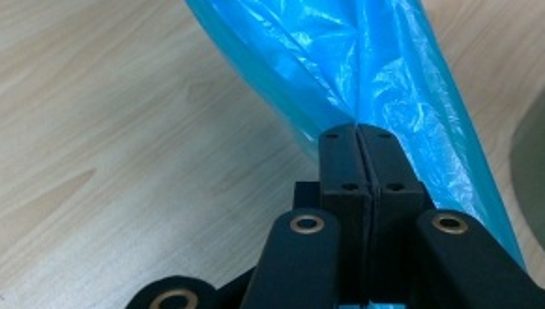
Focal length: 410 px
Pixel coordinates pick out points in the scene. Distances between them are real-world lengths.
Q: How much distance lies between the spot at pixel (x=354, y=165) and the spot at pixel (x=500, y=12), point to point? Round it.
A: It's about 29 centimetres.
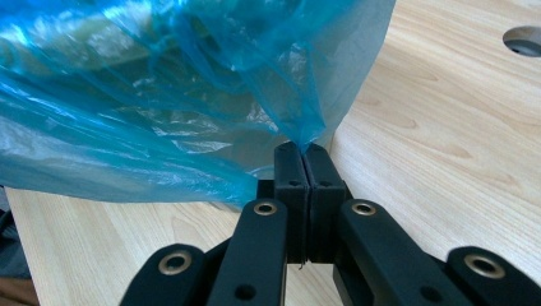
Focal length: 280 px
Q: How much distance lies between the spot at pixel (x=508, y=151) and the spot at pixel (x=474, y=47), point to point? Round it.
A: It's about 13 centimetres.
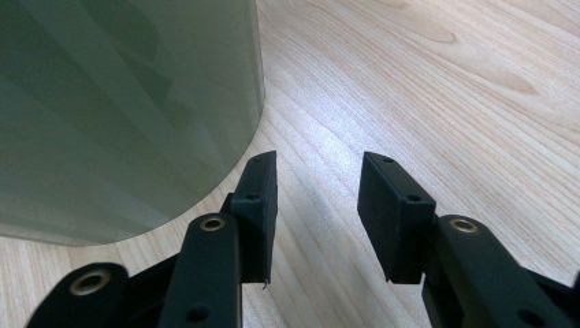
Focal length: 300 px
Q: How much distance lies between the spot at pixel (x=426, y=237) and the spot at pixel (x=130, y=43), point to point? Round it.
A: It's about 9 centimetres.
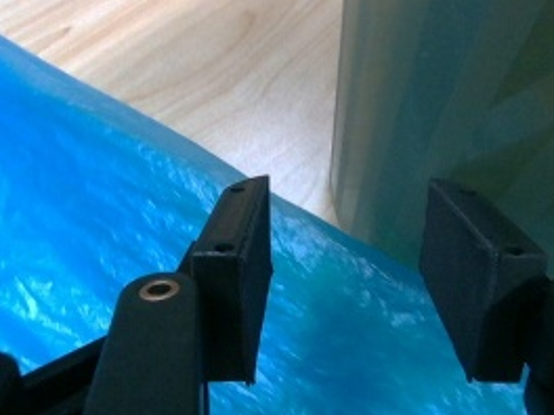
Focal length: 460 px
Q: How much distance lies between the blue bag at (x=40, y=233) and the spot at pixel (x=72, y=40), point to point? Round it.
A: It's about 11 centimetres.
